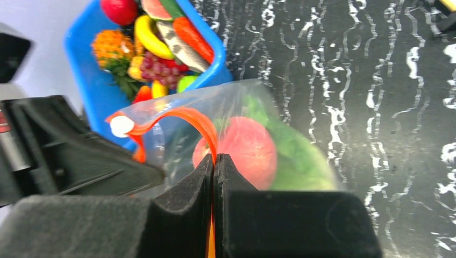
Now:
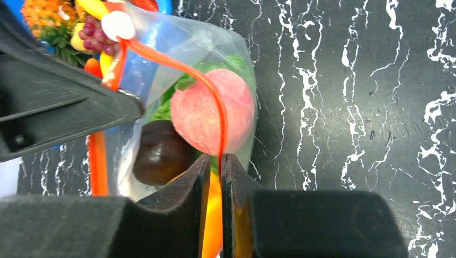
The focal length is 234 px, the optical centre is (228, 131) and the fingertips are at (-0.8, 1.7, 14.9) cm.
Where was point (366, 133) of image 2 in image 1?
[389, 167]
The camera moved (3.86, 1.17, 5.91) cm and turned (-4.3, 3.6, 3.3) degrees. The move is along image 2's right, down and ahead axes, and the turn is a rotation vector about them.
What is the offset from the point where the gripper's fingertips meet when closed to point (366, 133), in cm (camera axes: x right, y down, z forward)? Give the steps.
In image 1: (389, 167)
Lens distortion: small
With the camera's turn undone = (389, 167) rotated by (4.3, -3.6, -3.3) degrees = (368, 140)
Shift in y = 140 - 133 = 7 px, too small to triangulate
Estimated depth: about 31.3 cm
Right of the camera: about 18.7 cm
Down from the camera: about 0.2 cm
From the fingertips = (right, down, depth) - fingertips = (18.7, 0.2, 31.3) - (-0.8, 1.7, 14.9) = (19.5, -1.5, 16.4) cm
Between the fingers? no
